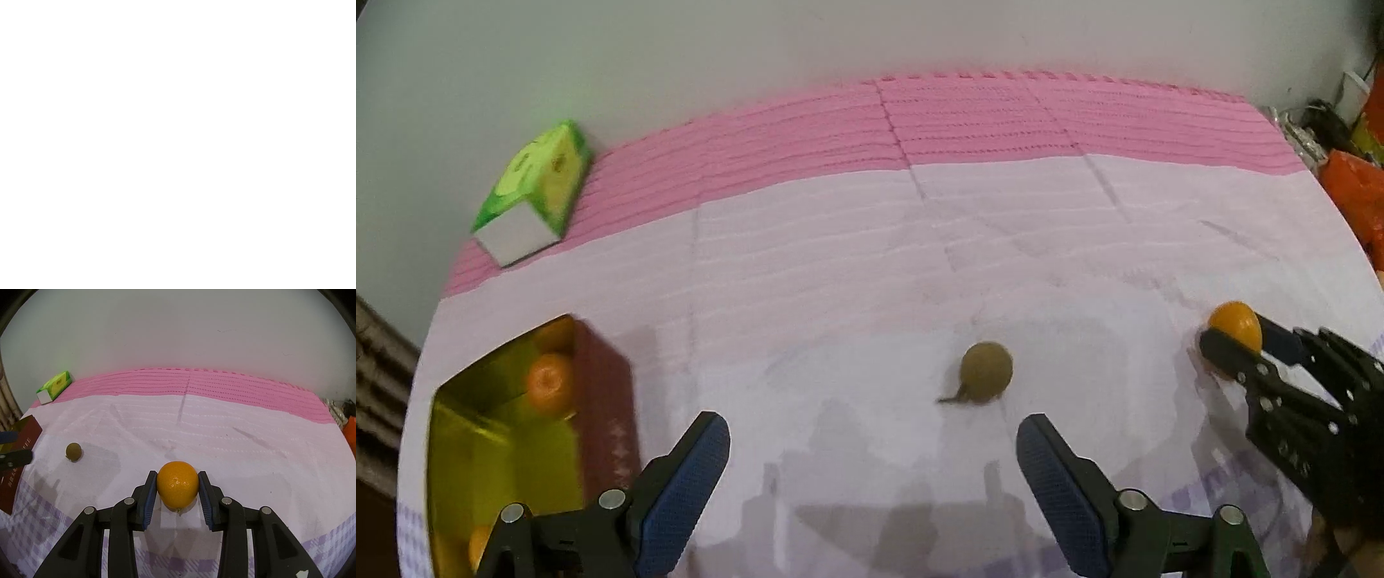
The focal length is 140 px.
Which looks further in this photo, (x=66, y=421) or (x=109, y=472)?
(x=66, y=421)

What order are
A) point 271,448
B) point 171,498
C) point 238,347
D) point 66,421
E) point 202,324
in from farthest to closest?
point 238,347, point 202,324, point 66,421, point 271,448, point 171,498

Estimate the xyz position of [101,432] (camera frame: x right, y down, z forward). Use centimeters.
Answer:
(-11.8, -1.2, 19.1)

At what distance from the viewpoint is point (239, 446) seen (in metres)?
0.168

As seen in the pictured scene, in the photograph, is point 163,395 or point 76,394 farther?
point 76,394

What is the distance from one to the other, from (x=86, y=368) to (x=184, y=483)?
503 millimetres

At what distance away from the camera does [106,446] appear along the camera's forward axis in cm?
17.4

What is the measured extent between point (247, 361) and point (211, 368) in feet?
0.360

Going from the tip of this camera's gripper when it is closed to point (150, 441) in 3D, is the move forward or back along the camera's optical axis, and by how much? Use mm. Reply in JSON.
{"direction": "forward", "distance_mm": 47}

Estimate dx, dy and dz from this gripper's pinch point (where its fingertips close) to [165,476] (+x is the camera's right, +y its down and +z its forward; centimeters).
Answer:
(-0.9, -0.9, -2.8)

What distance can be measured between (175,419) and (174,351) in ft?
0.763

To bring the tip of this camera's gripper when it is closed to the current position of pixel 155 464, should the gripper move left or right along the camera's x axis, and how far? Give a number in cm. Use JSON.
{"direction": "left", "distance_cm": 2.5}

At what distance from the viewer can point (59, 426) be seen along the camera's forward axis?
0.687ft

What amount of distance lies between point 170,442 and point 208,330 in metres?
0.305

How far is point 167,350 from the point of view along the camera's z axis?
0.311 metres

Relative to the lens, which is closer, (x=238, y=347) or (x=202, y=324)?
(x=202, y=324)

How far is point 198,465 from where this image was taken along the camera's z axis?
5.95 inches

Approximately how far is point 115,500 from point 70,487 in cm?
7.0

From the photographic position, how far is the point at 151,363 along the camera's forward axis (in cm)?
34.3

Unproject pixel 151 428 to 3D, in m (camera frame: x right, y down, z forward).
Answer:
(-0.036, -0.016, 0.192)

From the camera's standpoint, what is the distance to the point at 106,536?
9.1cm

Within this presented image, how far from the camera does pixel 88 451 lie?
0.167 m

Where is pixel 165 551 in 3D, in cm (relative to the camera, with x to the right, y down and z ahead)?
(-1.0, 9.8, 9.0)

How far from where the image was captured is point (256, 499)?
0.389 ft

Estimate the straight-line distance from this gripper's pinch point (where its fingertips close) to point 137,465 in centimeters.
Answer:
5.3

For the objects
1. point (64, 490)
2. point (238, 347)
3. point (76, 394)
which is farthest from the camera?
point (76, 394)

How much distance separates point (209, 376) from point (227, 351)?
0.314 feet
